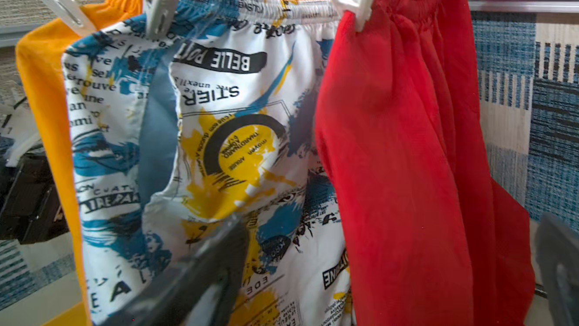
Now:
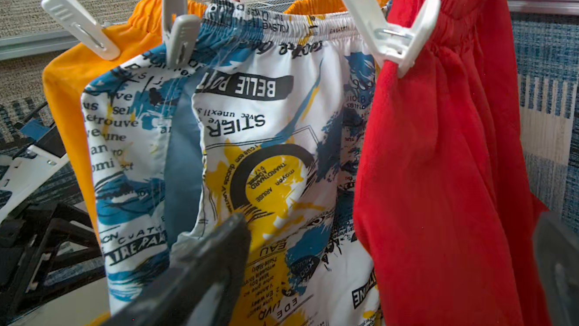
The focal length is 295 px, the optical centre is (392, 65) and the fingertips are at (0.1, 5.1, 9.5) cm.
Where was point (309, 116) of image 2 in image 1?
[282, 92]
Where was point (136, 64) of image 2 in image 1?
[117, 30]
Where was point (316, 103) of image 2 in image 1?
[289, 80]
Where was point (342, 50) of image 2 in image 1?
[314, 34]
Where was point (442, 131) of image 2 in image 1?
[396, 82]
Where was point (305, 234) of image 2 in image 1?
[277, 212]
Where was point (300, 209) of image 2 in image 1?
[272, 181]
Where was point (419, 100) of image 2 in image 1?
[375, 50]
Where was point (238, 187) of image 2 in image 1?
[211, 155]
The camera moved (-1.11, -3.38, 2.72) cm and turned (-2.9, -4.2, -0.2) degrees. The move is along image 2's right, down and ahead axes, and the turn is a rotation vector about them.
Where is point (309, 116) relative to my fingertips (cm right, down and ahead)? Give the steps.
In image 1: (282, 92)
Lens distortion: small
Without the rotation = (282, 92) rotated by (2.9, 4.2, 0.2) degrees = (306, 76)
Disparity in y = 76 − 116 = -40 px
Pixels from centre = 76 − 65 = 11 px
Depth = (focal length × move down − pixels from centre × move ahead) ÷ disparity = (295 × (-3.38) − 11 × 2.72) ÷ (-40) = (-997.1 − 29.92) ÷ (-40) = -1027.02 ÷ (-40) = 25.7 cm
Right of the camera ≈ -7.3 cm
Down from the camera ≈ 4.2 cm
From the fingertips = (right, down, depth) − fingertips = (-7.3, 4.2, 25.7) − (0.1, 5.1, 9.5) = (-7.4, -0.9, 16.2) cm
Is that point where the fingertips would close? no
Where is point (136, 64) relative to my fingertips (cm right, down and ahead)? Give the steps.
In image 1: (117, 30)
Lens distortion: small
Without the rotation = (117, 30) rotated by (2.9, 4.2, 0.2) degrees = (153, 17)
Disparity in y = 17 − 64 = -47 px
Pixels from centre = 17 − 65 = -48 px
Depth = (focal length × move down − pixels from centre × move ahead) ÷ disparity = (295 × (-3.38) − (-48) × 2.72) ÷ (-47) = (-997.1 − (-130.56)) ÷ (-47) = -866.54 ÷ (-47) = 18.4 cm
Right of the camera = (x − centre x) × depth ÷ focal length = (136 − 392) × 18.4 ÷ 295 = -16.0 cm
Down from the camera = (y − centre y) × depth ÷ focal length = (64 − 65) × 18.4 ÷ 295 = -0.1 cm
From the fingertips = (right, down, depth) − fingertips = (-16.0, -0.1, 18.4) − (0.1, 5.1, 9.5) = (-16.1, -5.2, 8.9) cm
Is that point where the fingertips would close? no
